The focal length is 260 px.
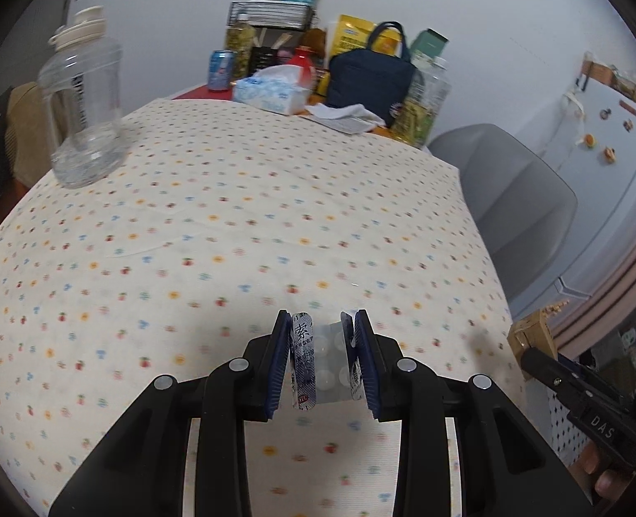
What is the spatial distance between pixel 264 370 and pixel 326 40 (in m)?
0.93

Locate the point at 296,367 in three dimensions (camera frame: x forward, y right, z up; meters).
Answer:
(0.103, -0.010, -0.047)

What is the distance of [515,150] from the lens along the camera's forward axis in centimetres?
50.3

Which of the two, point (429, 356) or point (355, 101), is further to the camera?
point (355, 101)

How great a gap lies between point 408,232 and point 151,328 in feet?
0.90

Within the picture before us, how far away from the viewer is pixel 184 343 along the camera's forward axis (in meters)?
0.14

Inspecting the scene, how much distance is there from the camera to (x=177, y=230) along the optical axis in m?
0.20

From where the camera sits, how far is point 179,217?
0.21 m

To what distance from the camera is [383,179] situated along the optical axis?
0.35 meters

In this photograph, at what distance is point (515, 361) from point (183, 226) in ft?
1.18

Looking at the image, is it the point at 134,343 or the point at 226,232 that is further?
the point at 226,232

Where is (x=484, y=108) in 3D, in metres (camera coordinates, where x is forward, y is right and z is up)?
(0.728, 0.670, 0.598)

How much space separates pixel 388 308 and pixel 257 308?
0.349 feet

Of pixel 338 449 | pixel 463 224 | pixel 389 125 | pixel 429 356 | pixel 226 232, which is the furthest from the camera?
pixel 389 125

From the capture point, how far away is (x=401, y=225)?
291mm

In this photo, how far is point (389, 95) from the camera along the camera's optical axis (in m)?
0.50

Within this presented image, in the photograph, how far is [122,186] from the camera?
0.22m

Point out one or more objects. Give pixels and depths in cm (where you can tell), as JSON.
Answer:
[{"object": "flowered tablecloth", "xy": [238, 219], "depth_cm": 22.9}, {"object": "big clear water jug", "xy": [83, 112]}, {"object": "navy bag", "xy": [369, 83], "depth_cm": 49.0}, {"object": "bent silver pill blister pack", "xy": [321, 367], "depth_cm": 9.9}]
